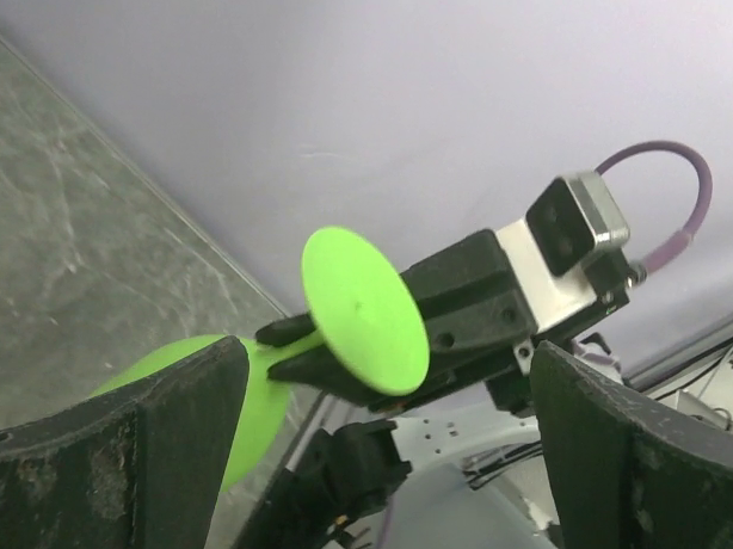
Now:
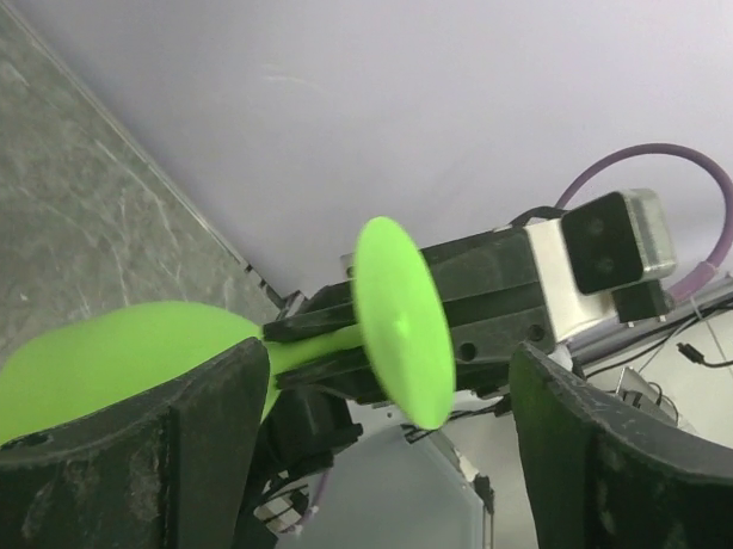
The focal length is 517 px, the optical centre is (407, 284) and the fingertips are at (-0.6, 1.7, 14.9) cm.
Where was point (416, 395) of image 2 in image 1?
[384, 373]
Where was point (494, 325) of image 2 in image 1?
[468, 313]
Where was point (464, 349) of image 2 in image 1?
[442, 338]
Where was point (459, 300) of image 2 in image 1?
[433, 296]
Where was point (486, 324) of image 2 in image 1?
[460, 313]
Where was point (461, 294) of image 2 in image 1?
[433, 290]
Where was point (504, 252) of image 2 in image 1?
[468, 248]
